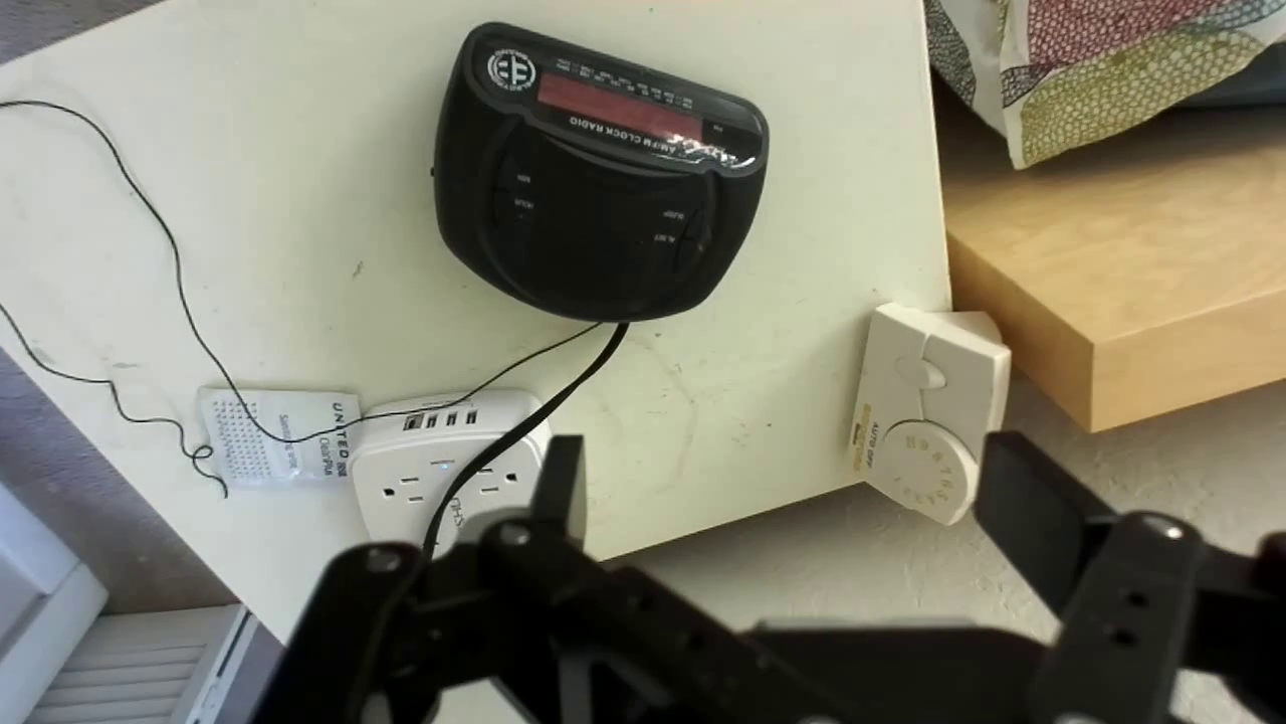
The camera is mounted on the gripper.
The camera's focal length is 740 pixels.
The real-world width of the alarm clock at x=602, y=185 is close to 0.135 meters.
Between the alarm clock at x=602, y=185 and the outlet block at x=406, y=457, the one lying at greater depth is the outlet block.
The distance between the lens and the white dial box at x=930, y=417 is 0.378 meters.
